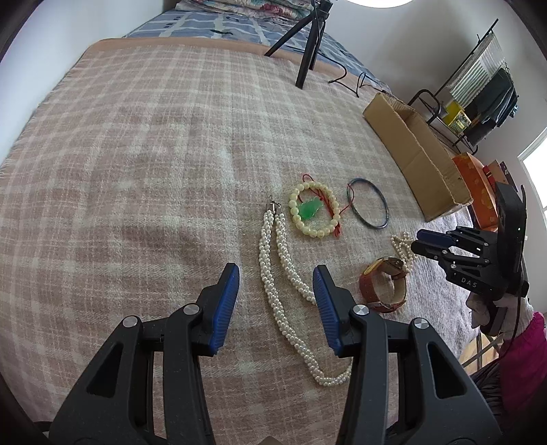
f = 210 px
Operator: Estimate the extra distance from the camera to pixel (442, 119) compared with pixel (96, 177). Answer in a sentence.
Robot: Pixel (442, 119) is farther by 131.9 cm.
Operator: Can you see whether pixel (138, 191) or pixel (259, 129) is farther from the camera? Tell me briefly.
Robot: Probably pixel (259, 129).
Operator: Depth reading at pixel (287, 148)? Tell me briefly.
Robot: Around 23.9 cm.
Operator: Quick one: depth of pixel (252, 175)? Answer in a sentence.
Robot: The depth is 20.4 cm.
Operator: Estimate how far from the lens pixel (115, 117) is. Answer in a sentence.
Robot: It's about 17.6 cm away.
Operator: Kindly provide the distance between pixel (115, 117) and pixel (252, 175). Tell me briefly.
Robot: About 18.4 cm, straight-line.
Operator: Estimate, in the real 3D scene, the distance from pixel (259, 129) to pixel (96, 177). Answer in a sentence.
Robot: It's about 19.0 cm.
